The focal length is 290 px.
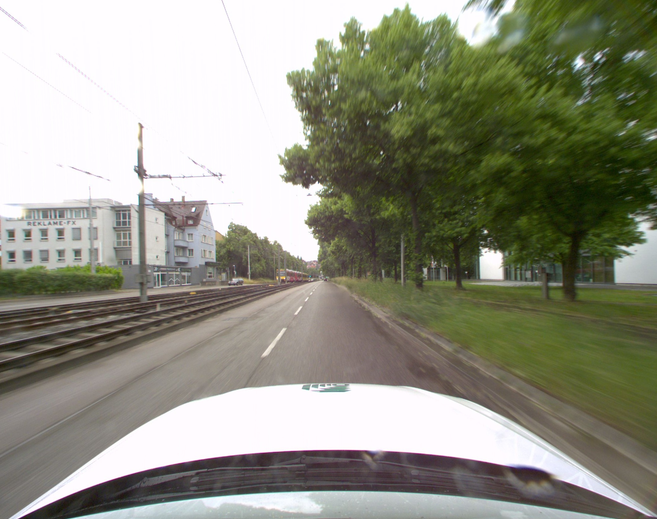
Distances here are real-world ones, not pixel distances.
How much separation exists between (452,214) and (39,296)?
30.2m

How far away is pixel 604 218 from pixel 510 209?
18.5 ft

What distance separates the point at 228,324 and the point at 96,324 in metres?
4.33

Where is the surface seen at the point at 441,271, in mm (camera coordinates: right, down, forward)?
(29412, 3313, 76202)

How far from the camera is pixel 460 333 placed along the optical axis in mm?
5336

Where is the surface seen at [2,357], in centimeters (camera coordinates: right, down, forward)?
(-638, 190, 546)

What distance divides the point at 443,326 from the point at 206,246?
6186 centimetres

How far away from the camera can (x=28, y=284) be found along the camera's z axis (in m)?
19.8

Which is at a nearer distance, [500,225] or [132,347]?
[132,347]

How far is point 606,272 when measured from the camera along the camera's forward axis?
32.6 metres

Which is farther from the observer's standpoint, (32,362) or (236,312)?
(236,312)

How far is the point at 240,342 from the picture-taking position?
257 inches

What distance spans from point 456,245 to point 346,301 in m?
10.8

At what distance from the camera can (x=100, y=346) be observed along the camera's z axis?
6.19m

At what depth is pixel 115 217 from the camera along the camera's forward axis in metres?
44.7

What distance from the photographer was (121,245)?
145ft

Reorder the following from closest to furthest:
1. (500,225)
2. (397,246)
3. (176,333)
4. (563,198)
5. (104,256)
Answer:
(176,333), (563,198), (500,225), (397,246), (104,256)

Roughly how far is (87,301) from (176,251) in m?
38.1

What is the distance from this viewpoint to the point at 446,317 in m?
6.30

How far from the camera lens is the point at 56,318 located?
34.2 feet

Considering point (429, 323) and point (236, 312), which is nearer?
point (429, 323)

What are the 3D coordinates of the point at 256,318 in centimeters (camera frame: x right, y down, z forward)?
(-256, 210, 1025)

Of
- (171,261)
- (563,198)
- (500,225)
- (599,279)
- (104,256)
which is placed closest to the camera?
(563,198)
